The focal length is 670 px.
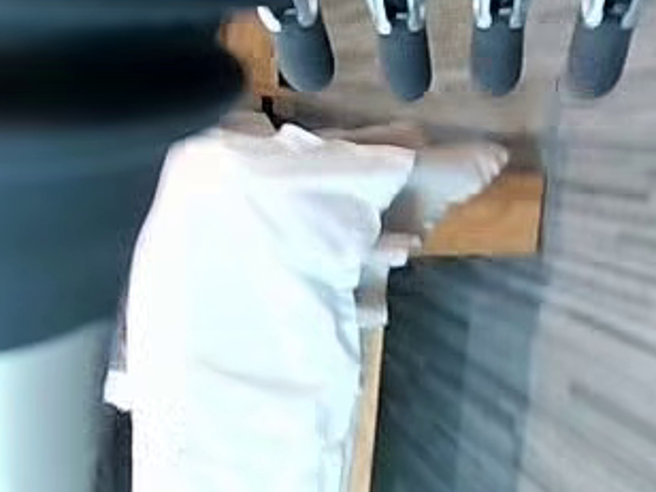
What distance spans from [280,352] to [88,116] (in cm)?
81.4

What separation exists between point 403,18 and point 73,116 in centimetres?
8.8

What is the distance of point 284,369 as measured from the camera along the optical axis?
90.2 cm

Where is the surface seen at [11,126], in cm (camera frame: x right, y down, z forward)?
(-3.9, -1.5, 8.9)

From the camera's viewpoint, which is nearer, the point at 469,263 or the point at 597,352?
the point at 597,352

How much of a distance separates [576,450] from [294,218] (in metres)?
0.534

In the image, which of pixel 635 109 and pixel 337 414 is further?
pixel 337 414

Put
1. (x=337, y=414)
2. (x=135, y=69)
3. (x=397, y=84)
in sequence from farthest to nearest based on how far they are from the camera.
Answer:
(x=337, y=414) → (x=397, y=84) → (x=135, y=69)

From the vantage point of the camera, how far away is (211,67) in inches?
4.08

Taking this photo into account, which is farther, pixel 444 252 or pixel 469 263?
pixel 469 263

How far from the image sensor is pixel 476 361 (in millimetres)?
1177

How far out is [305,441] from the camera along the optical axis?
0.934 m

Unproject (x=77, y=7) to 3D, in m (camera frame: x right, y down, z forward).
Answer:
(-0.023, -0.022, 0.065)

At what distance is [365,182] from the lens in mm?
846

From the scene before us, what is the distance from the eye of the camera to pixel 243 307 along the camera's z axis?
2.838 feet

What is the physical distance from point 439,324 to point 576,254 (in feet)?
1.290

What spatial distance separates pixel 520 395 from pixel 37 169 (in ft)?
3.491

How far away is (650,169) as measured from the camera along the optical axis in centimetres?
81.2

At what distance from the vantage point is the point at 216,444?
909 mm

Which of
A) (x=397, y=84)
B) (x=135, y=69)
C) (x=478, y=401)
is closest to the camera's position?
(x=135, y=69)

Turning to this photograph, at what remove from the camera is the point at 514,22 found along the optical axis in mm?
146

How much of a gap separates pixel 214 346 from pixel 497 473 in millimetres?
561

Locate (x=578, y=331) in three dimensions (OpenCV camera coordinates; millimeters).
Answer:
(362, 124, 944)
